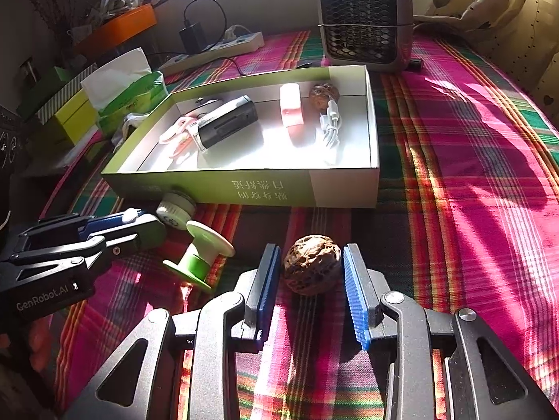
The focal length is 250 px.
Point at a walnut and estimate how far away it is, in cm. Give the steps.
Position in the image: (311, 263)
Opposite edges: (283, 265), (341, 265)
Apparent size = 341 - 283 = 58 px
Actual size ≈ 2.7 cm
Depth = focal length × actual size / apparent size = 250 × 2.7 / 58 = 11.6 cm
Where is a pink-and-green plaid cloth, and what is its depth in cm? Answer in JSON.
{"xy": [487, 217], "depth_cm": 13.2}
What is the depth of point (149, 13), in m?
0.459
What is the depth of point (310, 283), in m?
0.109
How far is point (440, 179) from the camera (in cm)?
16.0
